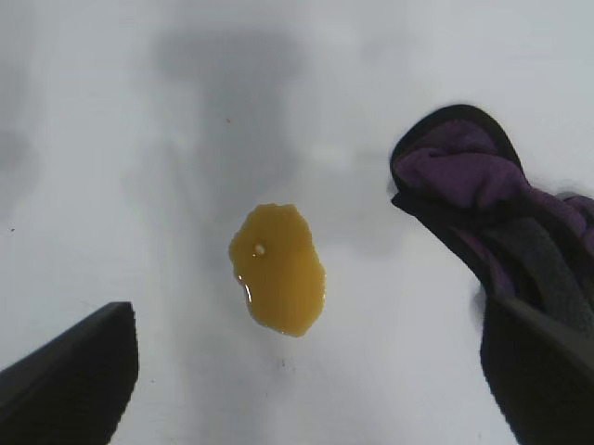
Operator: If you measured straight from point column 303, row 368 to point column 216, row 135 with a ruler, what would you get? Tell me briefly.
Robot: They're about 15.5 cm apart.
Operator: Depth reading at point column 184, row 407? Tell me briefly.
Robot: I'd estimate 31.6 cm.
Operator: Using depth, how far is point column 113, row 91 from point column 237, row 231? Tell me briefly.
Robot: Just about 13.5 cm.
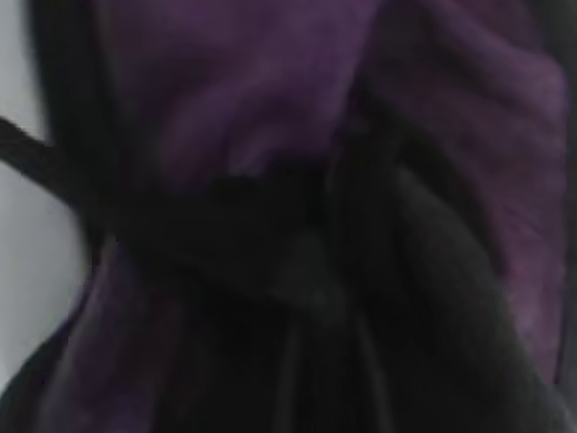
Operator: If you measured straight from point column 11, row 295 to point column 30, row 328 with a ruler, what would you get? Tell me briefly.
Robot: They're about 0.7 cm apart.
Operator: Depth reading at point column 11, row 295? Tell me briefly.
Robot: I'd estimate 13.5 cm.
Operator: Using depth, how far is point column 34, row 214 from point column 76, row 273? Tell me briefly.
Robot: Just about 1.2 cm.
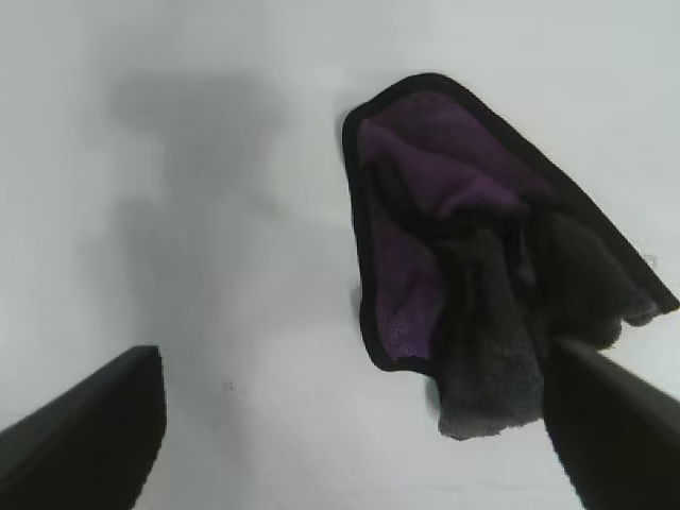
Operator: If you measured straight from point column 444, row 87 to point column 130, row 303 with a ruler, what would you get? Tell me briefly.
Robot: They're about 19.5 cm apart.
Operator: Depth reading at point column 513, row 137? Tell me briefly.
Robot: I'd estimate 24.0 cm.
Operator: Using depth, how far is point column 388, row 153 from point column 270, row 203? Tell me briefly.
Robot: Just about 6.8 cm.
